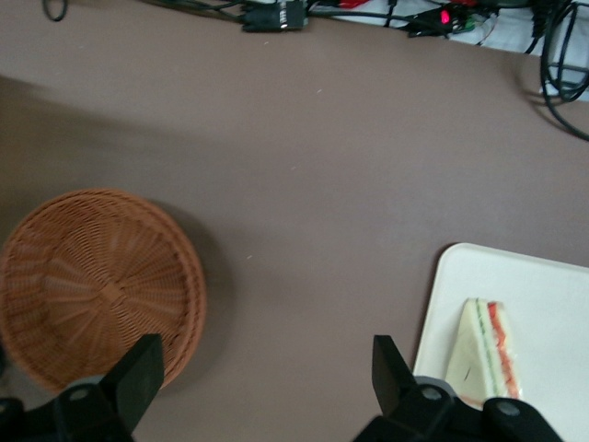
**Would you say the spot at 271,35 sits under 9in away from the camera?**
Nope

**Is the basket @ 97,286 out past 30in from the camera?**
Nope

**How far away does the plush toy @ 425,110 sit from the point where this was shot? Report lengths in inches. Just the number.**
Can't see any plush toy

